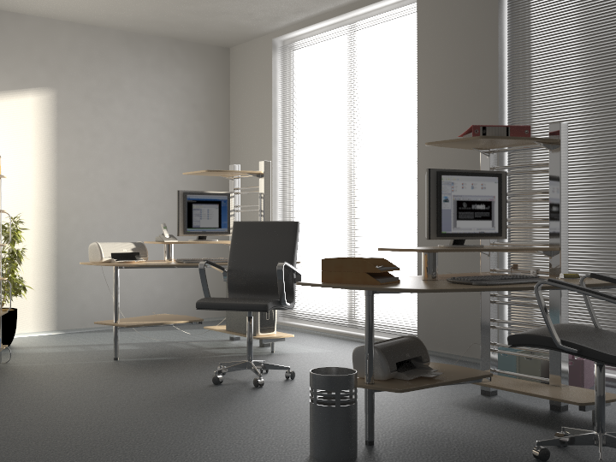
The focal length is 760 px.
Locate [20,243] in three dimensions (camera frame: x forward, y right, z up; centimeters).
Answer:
(692, -266, -11)

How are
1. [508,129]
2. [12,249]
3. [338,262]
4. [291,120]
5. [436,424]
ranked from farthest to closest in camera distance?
[291,120]
[12,249]
[508,129]
[436,424]
[338,262]

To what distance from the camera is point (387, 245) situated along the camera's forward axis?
21.3ft

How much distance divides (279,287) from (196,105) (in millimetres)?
3835

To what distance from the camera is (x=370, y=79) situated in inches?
264

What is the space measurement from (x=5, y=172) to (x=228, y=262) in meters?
2.83

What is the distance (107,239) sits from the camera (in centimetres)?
745

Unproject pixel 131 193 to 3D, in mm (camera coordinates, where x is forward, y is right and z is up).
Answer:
(7612, -1787, 376)

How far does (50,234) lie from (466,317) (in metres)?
3.92

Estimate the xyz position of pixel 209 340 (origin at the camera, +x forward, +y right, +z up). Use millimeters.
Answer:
(6752, -883, -974)

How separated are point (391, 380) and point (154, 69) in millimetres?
5203

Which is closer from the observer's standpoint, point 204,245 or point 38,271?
point 38,271

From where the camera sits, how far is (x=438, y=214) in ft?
13.2

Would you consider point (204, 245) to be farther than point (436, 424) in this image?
Yes

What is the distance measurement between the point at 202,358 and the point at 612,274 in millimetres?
2959

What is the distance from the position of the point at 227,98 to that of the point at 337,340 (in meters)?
3.12

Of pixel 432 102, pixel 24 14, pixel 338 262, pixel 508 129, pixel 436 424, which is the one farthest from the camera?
pixel 24 14

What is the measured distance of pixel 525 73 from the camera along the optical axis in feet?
17.8

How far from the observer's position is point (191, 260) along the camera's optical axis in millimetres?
5759

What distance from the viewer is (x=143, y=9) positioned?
6.85 metres

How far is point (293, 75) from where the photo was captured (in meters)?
7.59

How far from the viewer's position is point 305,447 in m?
3.44
